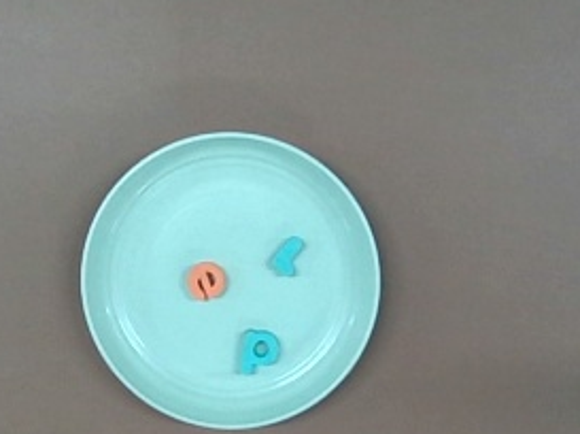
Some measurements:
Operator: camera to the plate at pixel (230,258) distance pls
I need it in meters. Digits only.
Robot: 0.563
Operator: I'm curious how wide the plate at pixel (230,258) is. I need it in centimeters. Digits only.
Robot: 19.8
